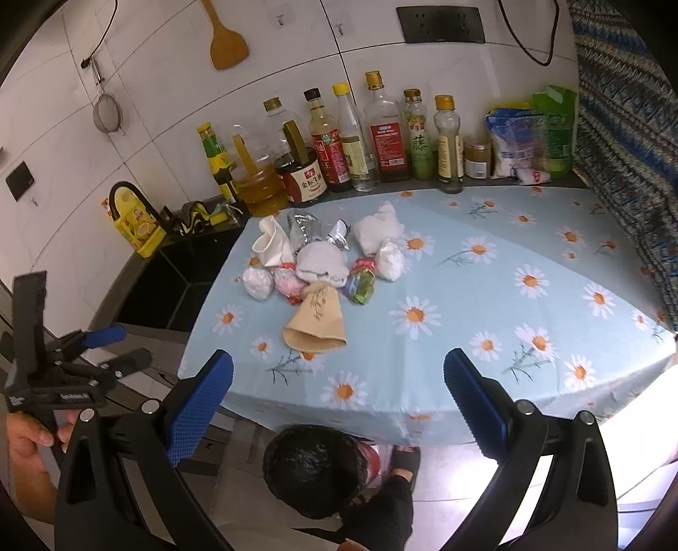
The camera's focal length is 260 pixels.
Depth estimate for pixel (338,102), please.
Roughly 418 mm.
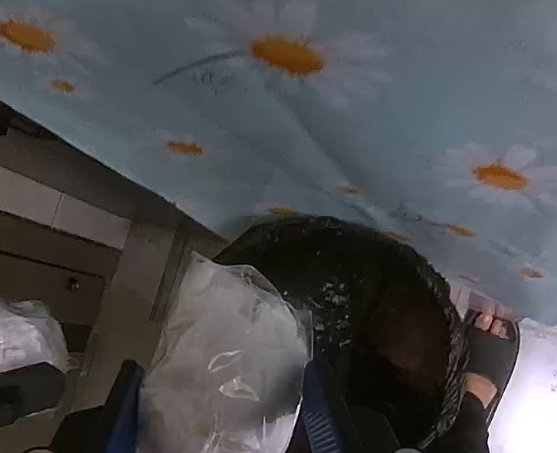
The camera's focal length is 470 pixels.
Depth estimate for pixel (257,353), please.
Roughly 119 mm.
